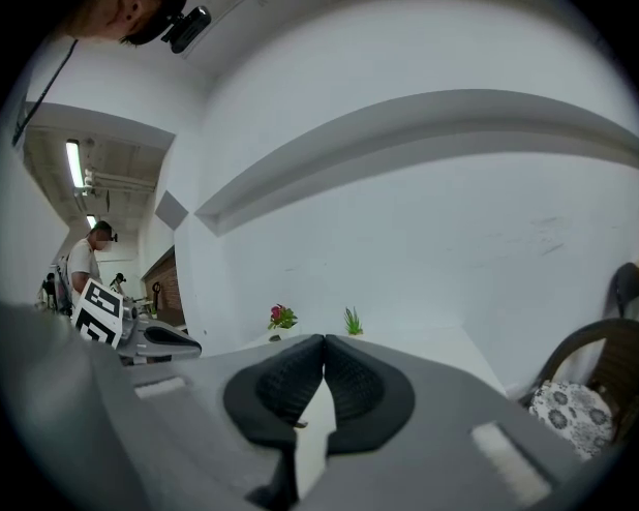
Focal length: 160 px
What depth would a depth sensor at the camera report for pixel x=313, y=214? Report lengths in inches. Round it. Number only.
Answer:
25
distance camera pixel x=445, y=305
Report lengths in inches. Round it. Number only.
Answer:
17
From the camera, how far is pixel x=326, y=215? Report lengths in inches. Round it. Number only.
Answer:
24
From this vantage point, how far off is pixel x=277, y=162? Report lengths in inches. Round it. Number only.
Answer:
23
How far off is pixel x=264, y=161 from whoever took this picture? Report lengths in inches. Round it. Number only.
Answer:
22
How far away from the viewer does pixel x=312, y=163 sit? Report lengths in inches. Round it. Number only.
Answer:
24
